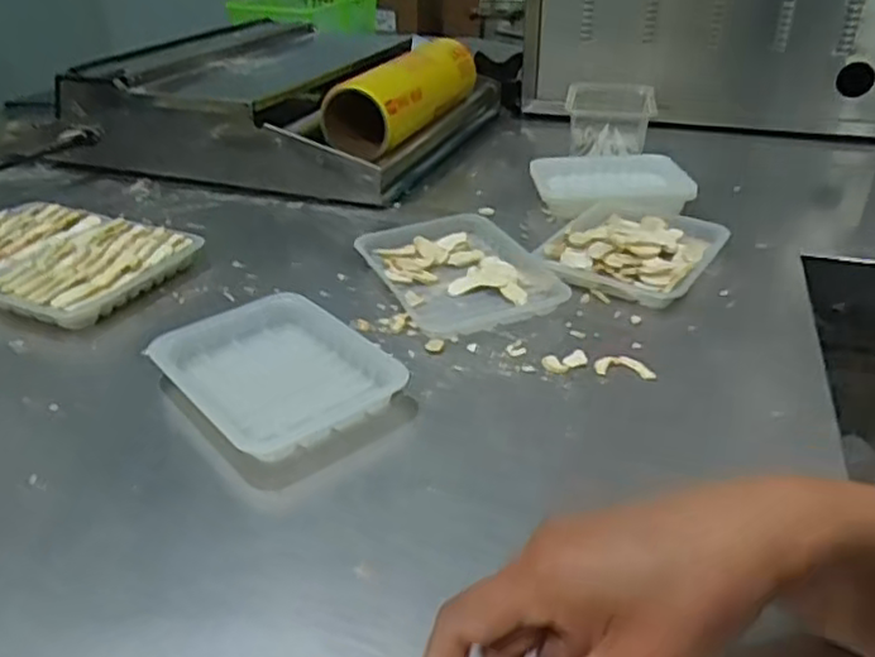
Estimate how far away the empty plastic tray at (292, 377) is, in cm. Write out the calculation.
Edge pixels: (144, 352), (408, 379)
True size ~ 18.7 cm
Size in the image = sqrt((408 - 144)**2 + (379 - 352)**2) = 265 px
Focal length ~ 750 px
Depth = focal length * true size / size in the image = 750 * 18.7 / 265 = 52.9 cm
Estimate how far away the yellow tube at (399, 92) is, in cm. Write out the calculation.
Edge pixels: (324, 138), (474, 64)
True size ~ 22.0 cm
Size in the image = sqrt((474 - 324)**2 + (138 - 64)**2) = 167 px
Depth = focal length * true size / size in the image = 750 * 22.0 / 167 = 98.8 cm
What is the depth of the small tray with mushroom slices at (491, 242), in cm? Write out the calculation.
Edge pixels: (354, 243), (570, 296)
True size ~ 19.7 cm
Size in the image = sqrt((570 - 354)**2 + (296 - 243)**2) = 222 px
Depth = focal length * true size / size in the image = 750 * 19.7 / 222 = 66.6 cm
